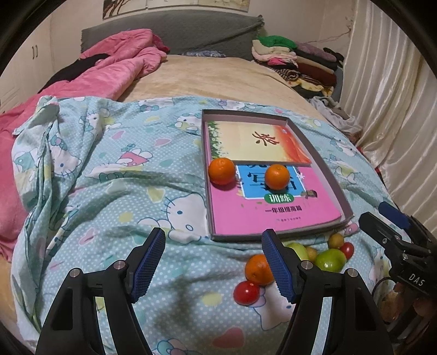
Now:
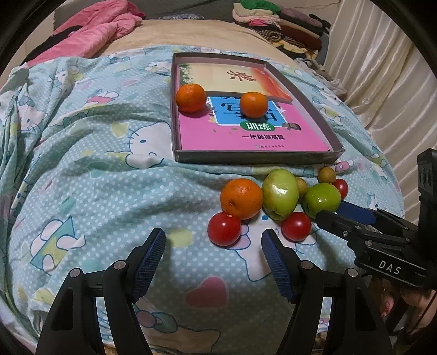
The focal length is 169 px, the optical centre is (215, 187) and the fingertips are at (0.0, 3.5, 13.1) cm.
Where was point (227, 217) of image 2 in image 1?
[250, 286]
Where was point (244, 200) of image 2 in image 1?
[264, 272]
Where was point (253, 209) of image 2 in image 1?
[270, 278]
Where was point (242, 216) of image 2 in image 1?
[261, 283]
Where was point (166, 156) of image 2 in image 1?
[201, 231]
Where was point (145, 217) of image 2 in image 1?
[186, 284]
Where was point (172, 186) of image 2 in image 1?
[209, 263]
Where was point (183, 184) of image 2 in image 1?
[217, 261]
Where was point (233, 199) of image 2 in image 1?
[255, 272]
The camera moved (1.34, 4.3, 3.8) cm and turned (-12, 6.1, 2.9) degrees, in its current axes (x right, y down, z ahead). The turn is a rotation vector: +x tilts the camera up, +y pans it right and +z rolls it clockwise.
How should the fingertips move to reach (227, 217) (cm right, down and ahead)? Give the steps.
Match in image 1: (250, 286)
Lens distortion: too large to triangulate
Depth ≈ 13.5 cm
Right of the camera = (x − centre x) × depth / focal length = (227 − 215) × 13.5 / 169 = 1.0 cm
Down from the camera = (y − centre y) × depth / focal length = (217 − 187) × 13.5 / 169 = 2.4 cm
Offset = (right, down, depth) − fingertips = (1.0, 2.4, 13.5) − (0.0, 3.5, 13.1) = (1.0, -1.1, 0.4) cm
Between the fingers? maybe
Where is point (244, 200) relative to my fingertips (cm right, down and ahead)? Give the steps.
Match in image 1: (264, 272)
Lens distortion: too large to triangulate
Depth ≈ 14.0 cm
Right of the camera = (x − centre x) × depth / focal length = (244 − 215) × 14.0 / 169 = 2.4 cm
Down from the camera = (y − centre y) × depth / focal length = (200 − 187) × 14.0 / 169 = 1.1 cm
Offset = (right, down, depth) − fingertips = (2.4, 1.1, 14.0) − (0.0, 3.5, 13.1) = (2.4, -2.4, 0.9) cm
Between the fingers? no
